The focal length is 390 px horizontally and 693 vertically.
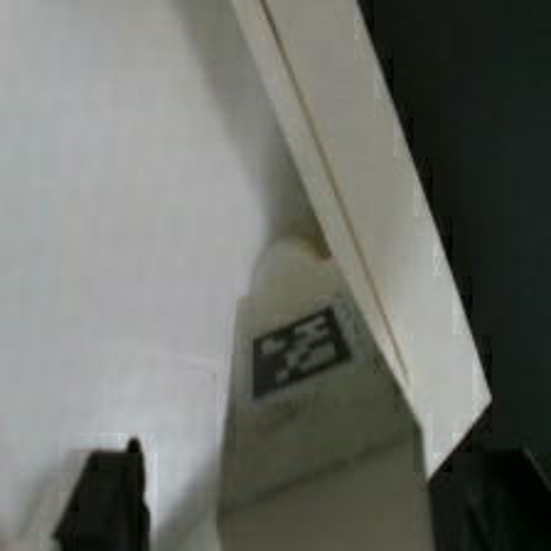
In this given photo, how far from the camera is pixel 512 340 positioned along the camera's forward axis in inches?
6.12

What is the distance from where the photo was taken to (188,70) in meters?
0.134

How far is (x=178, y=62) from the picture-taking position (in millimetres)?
133

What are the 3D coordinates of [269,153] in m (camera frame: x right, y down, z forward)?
(-0.004, -0.024, 0.139)

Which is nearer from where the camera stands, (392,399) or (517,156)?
(392,399)

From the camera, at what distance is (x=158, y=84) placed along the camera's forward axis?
0.134 m

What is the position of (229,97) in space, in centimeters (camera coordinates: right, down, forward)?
(-1.7, -3.4, 13.6)

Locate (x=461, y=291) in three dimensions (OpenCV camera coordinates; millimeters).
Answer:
(70, 4, 151)

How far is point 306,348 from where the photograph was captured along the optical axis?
8.8 cm

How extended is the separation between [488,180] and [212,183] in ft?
0.336

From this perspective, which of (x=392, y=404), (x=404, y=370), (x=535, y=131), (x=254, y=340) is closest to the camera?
(x=392, y=404)

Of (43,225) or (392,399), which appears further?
(43,225)

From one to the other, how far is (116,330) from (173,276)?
0.079 ft

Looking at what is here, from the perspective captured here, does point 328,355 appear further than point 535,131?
No

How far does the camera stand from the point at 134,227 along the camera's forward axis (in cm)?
14.0

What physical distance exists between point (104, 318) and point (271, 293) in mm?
68

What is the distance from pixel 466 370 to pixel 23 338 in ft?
0.508

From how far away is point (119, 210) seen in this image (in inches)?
5.47

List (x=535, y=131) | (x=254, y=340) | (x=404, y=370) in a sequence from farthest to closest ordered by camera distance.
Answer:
(x=535, y=131) > (x=404, y=370) > (x=254, y=340)

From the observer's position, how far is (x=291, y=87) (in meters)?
0.110

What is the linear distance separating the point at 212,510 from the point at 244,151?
8.1 cm

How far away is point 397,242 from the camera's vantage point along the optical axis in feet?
0.387

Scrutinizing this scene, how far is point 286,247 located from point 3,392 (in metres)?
0.110
